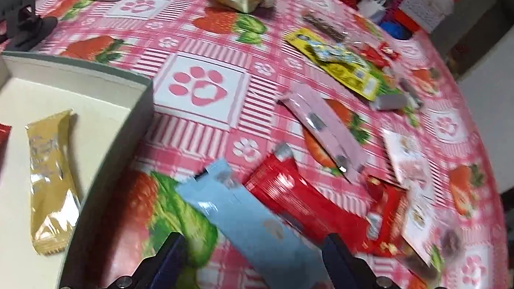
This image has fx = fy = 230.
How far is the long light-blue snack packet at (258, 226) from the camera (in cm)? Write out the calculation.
Physical size ≈ 2.8 cm
Edges: (235, 248), (273, 213)
Size in pixels = √((273 - 235)² + (248 - 213)²) = 52 px
Depth = focal length · physical size / size in pixels = 230 · 2.8 / 52 = 12.4 cm
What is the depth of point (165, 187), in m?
0.124
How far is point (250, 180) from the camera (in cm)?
13.0
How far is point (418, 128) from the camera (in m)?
0.249
